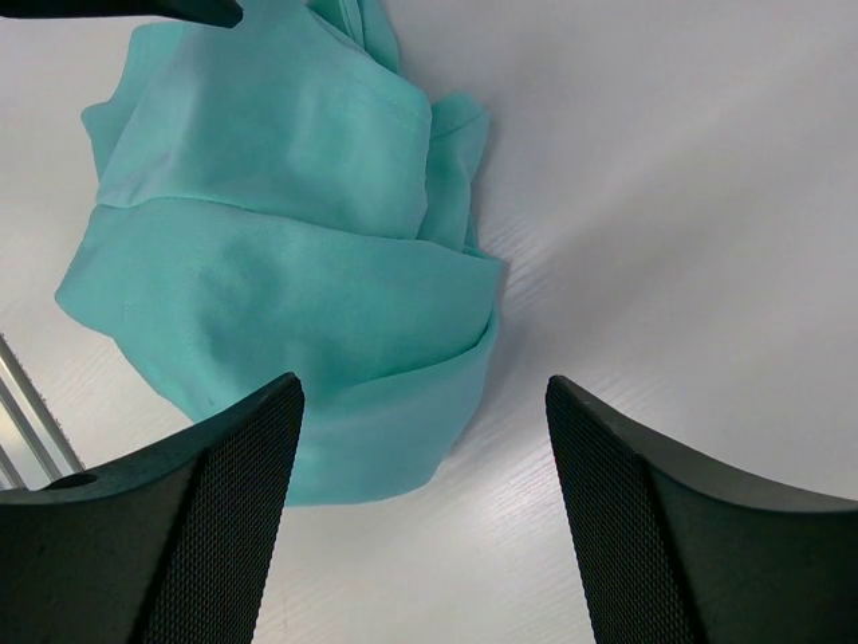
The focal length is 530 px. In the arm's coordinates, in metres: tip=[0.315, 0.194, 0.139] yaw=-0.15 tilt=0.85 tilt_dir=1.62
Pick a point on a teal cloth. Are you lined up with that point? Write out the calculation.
Teal cloth: at (282, 224)
Spot straight below the gripper: (457, 359)
Error right in the picture ≈ -0.059 m
Error up in the picture ≈ 0.051 m
Picture right, in the arm's axes = (cos(yaw), sin(yaw)) = (cos(-0.15), sin(-0.15)) = (0.989, -0.149)
Picture up, in the arm's axes = (-sin(yaw), cos(yaw)) = (0.149, 0.989)
Move = error right × picture right + error up × picture up = -0.059 × (0.989, -0.149) + 0.051 × (0.149, 0.989) = (-0.051, 0.059) m
Goal = tip + move = (0.315, 0.194) + (-0.051, 0.059) = (0.264, 0.253) m
Distance to move = √((-0.051)² + 0.059²) = 0.078 m
Lined up (within 0.02 m)? 0.078 ≥ 0.02, so no
